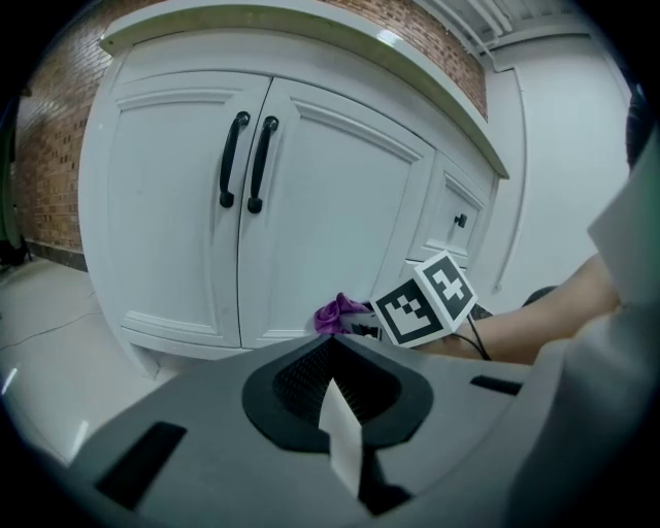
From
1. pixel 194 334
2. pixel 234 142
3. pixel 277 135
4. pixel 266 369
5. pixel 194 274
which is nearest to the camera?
pixel 266 369

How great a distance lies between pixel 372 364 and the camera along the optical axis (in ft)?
0.224

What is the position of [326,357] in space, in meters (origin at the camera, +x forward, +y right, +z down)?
(0.096, -0.003, 0.067)

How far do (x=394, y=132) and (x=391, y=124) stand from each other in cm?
1.4

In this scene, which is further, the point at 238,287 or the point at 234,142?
the point at 238,287

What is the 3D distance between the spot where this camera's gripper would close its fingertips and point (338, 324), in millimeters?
168

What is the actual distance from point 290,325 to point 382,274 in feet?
0.646

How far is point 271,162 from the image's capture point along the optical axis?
168mm

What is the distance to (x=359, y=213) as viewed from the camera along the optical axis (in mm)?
231

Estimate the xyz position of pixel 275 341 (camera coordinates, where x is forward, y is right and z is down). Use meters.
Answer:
(0.270, -0.104, 0.159)

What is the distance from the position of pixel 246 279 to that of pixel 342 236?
0.158m

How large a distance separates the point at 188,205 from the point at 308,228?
168 mm

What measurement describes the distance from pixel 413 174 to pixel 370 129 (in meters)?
0.104

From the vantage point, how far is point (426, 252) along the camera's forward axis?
29.8cm

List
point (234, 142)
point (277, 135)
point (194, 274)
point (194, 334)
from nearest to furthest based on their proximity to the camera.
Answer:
1. point (234, 142)
2. point (277, 135)
3. point (194, 274)
4. point (194, 334)

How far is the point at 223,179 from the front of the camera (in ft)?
0.466

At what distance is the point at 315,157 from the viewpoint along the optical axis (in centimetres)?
18.3

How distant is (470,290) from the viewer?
0.125 m

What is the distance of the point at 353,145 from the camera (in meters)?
0.190

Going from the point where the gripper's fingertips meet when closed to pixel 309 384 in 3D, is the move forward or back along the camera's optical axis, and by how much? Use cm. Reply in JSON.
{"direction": "back", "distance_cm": 3.2}

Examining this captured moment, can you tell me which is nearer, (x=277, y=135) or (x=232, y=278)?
(x=277, y=135)

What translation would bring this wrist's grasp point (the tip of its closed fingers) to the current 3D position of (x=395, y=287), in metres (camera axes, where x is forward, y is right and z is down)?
(0.029, 0.053, -0.027)

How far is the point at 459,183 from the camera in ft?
0.855

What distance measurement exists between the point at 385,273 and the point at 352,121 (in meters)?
0.257

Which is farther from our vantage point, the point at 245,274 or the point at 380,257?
the point at 380,257

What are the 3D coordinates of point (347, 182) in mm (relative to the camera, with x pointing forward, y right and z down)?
(207, 24, -110)

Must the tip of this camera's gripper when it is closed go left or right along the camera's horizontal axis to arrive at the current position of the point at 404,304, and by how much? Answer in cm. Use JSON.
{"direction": "right", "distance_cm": 6.1}
